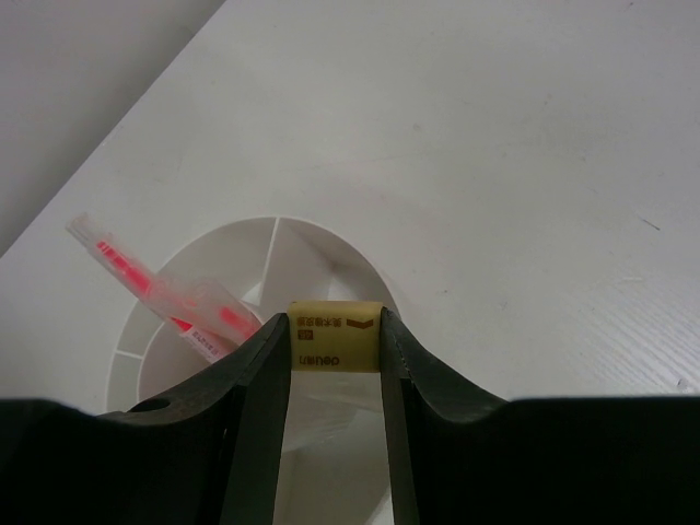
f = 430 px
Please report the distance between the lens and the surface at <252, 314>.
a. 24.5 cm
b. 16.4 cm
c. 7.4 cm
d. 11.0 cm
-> b
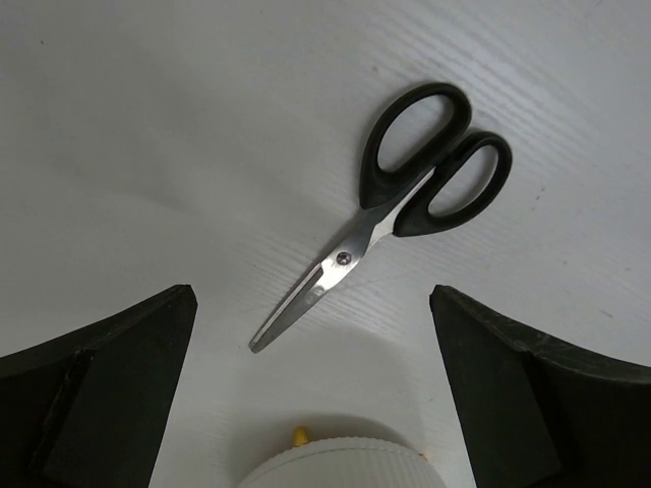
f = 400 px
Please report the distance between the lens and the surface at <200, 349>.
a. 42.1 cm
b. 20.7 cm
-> b
